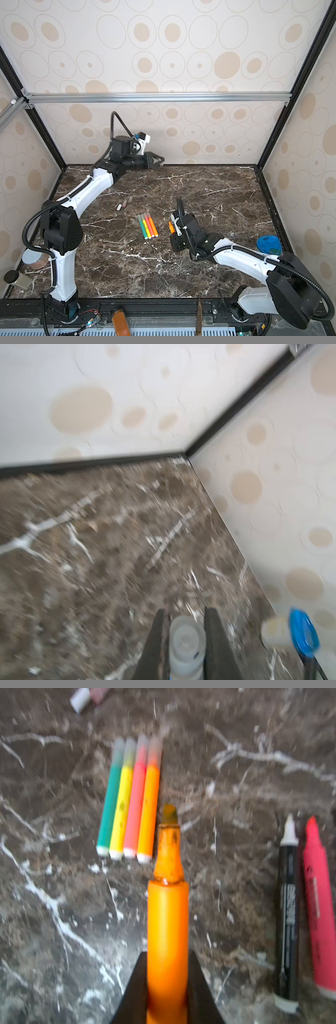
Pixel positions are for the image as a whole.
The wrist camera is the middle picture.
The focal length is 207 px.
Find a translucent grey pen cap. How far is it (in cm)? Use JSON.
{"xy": [187, 639], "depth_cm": 7.3}
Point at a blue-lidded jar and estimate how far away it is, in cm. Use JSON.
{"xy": [304, 632], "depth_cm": 48.0}
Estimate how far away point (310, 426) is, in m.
0.548
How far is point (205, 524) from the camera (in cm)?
59.9
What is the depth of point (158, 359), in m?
0.340
